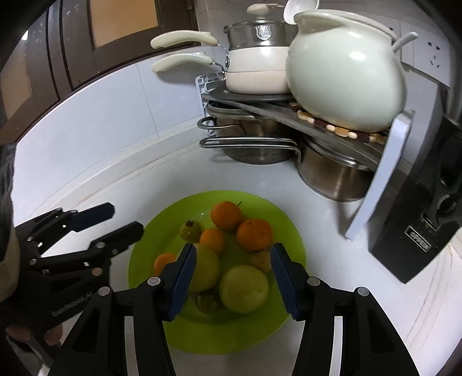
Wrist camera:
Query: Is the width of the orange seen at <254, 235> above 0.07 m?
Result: Nope
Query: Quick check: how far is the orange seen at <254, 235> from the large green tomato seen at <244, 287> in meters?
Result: approx 0.062 m
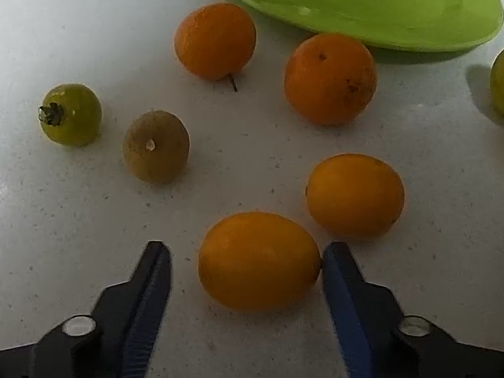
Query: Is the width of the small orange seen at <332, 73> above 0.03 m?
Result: Yep
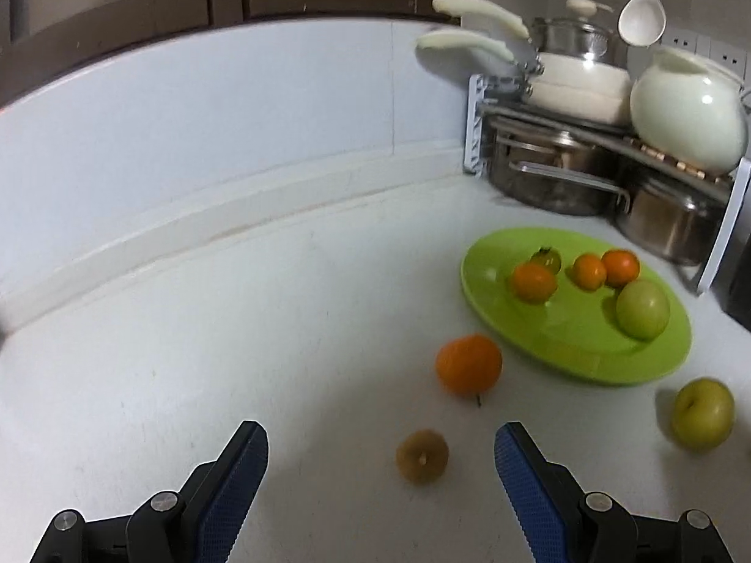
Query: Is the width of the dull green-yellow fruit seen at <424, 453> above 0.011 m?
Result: Yep
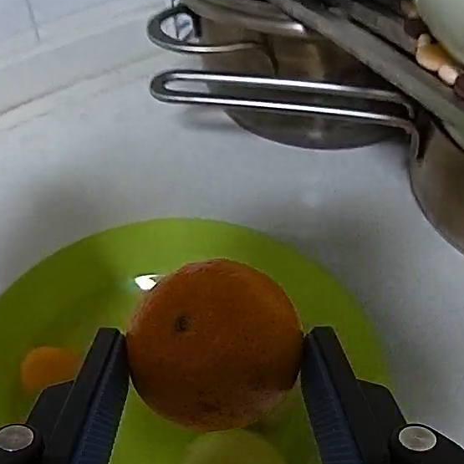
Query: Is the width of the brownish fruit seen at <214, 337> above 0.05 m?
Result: Nope
